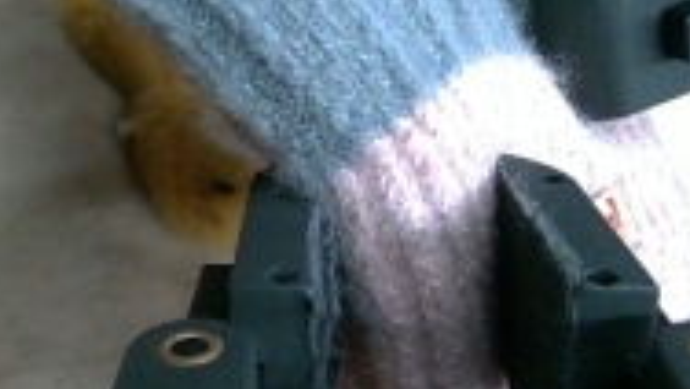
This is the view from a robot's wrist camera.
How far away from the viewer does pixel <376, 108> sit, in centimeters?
8.9

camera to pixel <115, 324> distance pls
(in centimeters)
16.4

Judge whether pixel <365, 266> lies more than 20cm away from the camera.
Nope

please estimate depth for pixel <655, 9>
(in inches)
4.9

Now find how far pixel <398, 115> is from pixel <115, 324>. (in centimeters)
9.8

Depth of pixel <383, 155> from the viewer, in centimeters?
8.8

